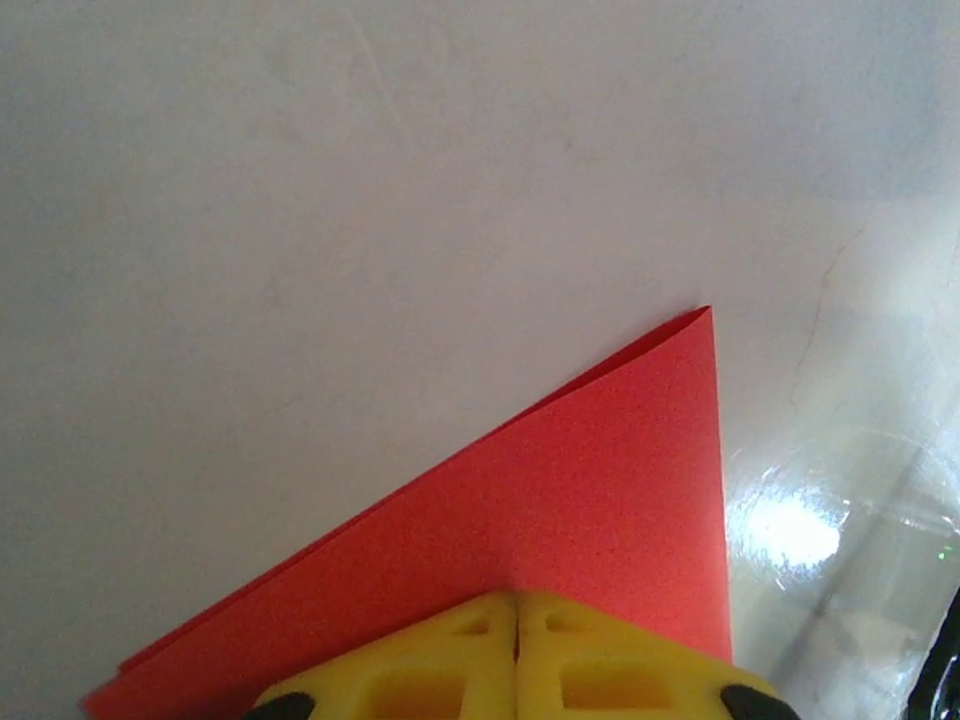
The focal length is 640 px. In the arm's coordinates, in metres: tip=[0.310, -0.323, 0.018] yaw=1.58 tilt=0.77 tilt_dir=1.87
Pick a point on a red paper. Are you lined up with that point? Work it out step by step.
Red paper: at (586, 500)
Where the gripper would land, going straight down: (508, 619)
Error right in the image ~ 0.016 m
Error up in the image ~ 0.014 m
Image right, in the arm's axes = (cos(yaw), sin(yaw)) = (cos(1.58), sin(1.58)) = (-0.009, 1.000)
Image up, in the arm's axes = (-sin(yaw), cos(yaw)) = (-1.000, -0.009)
Move = error right * image right + error up * image up = 0.016 * (-0.009, 1.000) + 0.014 * (-1.000, -0.009) = (-0.014, 0.016) m
New position = tip + move = (0.310, -0.323) + (-0.014, 0.016) = (0.296, -0.307) m
Length of the move = sqrt((-0.014)**2 + 0.016**2) = 0.021 m
Lined up (within 0.02 m)? 0.021 >= 0.02, so no
